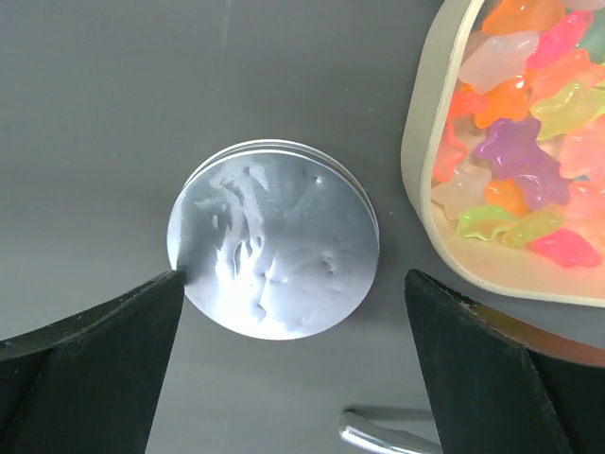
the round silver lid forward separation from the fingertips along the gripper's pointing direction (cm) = 0.6
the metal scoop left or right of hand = right
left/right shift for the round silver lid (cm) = left by 0.7
